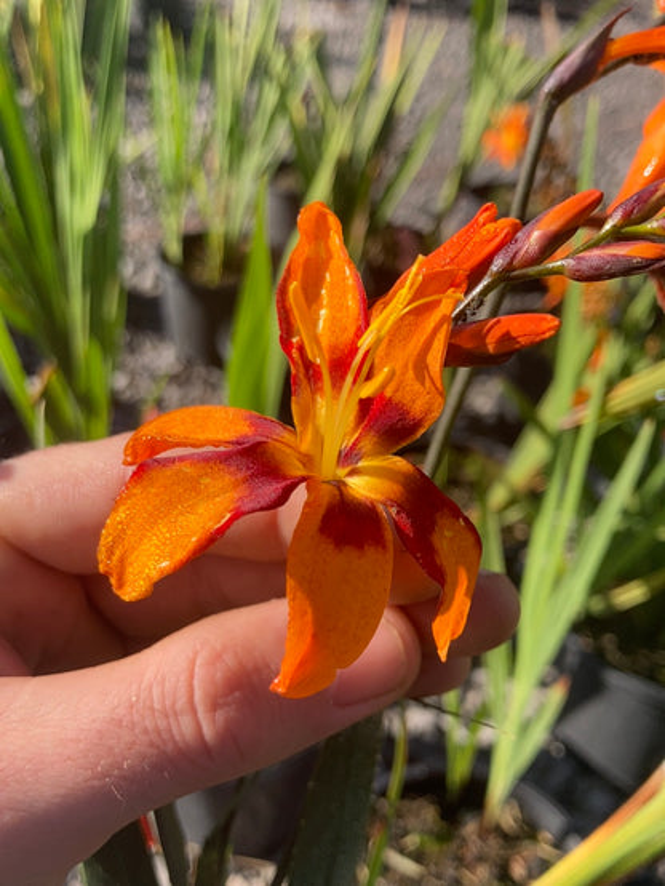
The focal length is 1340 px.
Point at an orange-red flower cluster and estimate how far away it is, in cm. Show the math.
Position in the image: (330, 448)
Edges: (272, 688), (483, 208)
Apparent span = sqrt((483 - 272)**2 + (688 - 208)**2) = 524 px
Real span ~ 8.3 cm
Distance from the camera = focal length * real span / apparent span = 1340 * 8.3 / 524 = 21.2 cm
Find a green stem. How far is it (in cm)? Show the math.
Position in the image: (497, 291)
Edges: (430, 474), (549, 96)
Apparent span = sqrt((549 - 430)**2 + (474 - 96)**2) = 396 px
Real span ~ 7.0 cm
Distance from the camera = focal length * real span / apparent span = 1340 * 7.0 / 396 = 23.7 cm
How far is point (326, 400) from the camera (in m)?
0.225
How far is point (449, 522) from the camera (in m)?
0.211
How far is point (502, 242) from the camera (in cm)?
20.8
